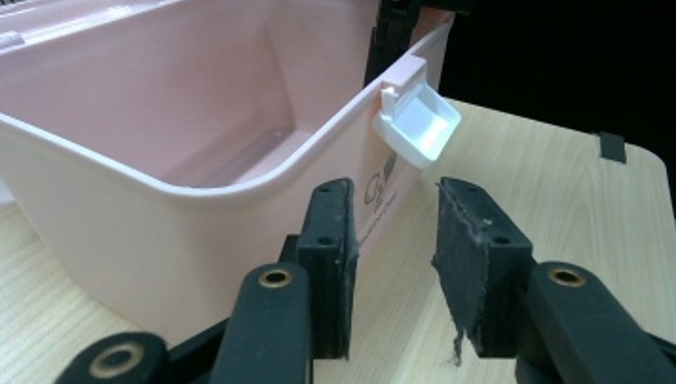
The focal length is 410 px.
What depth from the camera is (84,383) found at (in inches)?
2.09

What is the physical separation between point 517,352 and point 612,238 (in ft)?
0.829

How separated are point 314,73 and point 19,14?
0.225m

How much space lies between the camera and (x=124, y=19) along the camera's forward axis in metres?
0.226

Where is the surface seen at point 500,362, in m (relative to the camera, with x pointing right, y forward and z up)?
(0.081, 0.201, -0.084)

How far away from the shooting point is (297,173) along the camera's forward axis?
125 mm

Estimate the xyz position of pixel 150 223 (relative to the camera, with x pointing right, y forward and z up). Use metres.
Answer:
(-0.057, 0.129, -0.010)

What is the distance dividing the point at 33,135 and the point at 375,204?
0.480 feet

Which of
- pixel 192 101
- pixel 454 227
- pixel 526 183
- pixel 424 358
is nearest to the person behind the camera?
pixel 454 227

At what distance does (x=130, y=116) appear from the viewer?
24.9cm

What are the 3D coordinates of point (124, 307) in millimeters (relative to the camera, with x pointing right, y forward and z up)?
(-104, 207, -56)

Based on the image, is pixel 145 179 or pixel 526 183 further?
pixel 526 183

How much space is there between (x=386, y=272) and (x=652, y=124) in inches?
30.64

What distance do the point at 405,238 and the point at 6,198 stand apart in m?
0.244

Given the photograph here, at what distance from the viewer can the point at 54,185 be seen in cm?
15.5

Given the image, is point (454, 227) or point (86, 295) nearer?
point (454, 227)

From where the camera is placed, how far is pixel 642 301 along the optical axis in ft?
0.765

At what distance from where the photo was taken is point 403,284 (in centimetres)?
24.1

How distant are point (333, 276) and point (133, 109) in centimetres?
22.2

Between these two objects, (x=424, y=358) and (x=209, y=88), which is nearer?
(x=424, y=358)

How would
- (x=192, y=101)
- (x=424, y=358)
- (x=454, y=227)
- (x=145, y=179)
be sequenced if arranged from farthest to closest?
1. (x=192, y=101)
2. (x=424, y=358)
3. (x=145, y=179)
4. (x=454, y=227)

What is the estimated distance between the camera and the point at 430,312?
0.225m

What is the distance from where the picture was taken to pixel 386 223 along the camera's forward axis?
0.851 feet
